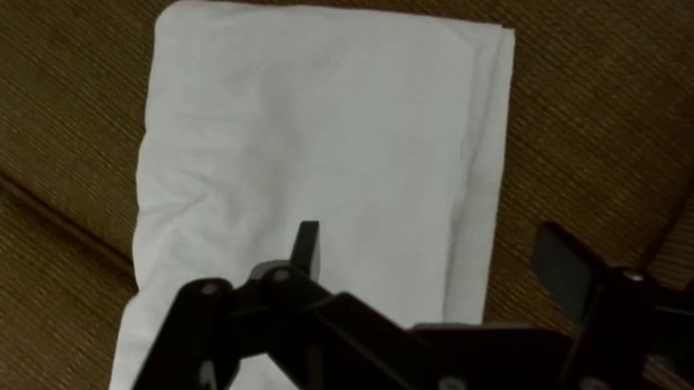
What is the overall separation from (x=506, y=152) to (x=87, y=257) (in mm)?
269

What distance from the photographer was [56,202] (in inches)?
10.40

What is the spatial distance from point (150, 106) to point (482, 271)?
0.205 m

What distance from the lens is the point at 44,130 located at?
255mm

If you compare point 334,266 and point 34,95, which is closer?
point 334,266

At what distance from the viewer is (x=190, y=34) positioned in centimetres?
22.0

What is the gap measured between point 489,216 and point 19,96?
29.9 centimetres

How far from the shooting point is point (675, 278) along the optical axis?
0.682 ft

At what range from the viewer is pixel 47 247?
0.254 metres

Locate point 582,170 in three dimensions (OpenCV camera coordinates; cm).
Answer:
(12.7, -1.4, 21.8)

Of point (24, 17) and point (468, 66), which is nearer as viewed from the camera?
point (468, 66)

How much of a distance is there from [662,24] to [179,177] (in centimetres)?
27.3

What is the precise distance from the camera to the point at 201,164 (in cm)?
21.9

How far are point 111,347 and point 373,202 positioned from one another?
0.610ft

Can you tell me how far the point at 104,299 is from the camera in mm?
252

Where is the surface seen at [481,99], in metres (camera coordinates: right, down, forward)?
(0.070, -0.052, 0.212)

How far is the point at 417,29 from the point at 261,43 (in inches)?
3.36

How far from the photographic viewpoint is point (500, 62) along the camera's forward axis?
0.700 ft

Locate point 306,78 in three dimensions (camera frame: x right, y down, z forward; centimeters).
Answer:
(-2.4, -6.5, 22.0)

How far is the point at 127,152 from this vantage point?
0.248 m
